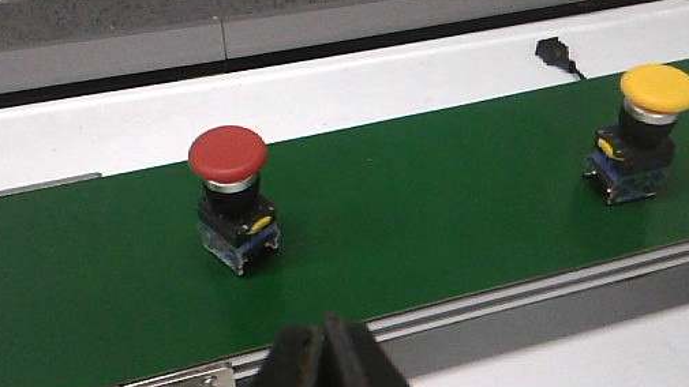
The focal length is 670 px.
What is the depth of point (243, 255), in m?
0.35
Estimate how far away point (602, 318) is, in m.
0.42
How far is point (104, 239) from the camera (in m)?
0.39
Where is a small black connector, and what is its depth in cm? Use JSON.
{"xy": [553, 51], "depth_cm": 61.9}
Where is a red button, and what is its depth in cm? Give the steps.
Pixel: (228, 153)
Edge pixels: (188, 154), (265, 154)
Size in the image = 265 - 188 = 77 px
Actual size: about 3.6 cm
Distance from the camera = focal length * actual size / size in the image = 670 * 3.6 / 77 = 31.3 cm
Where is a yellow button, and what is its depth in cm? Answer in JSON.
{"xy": [655, 87], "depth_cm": 35.8}
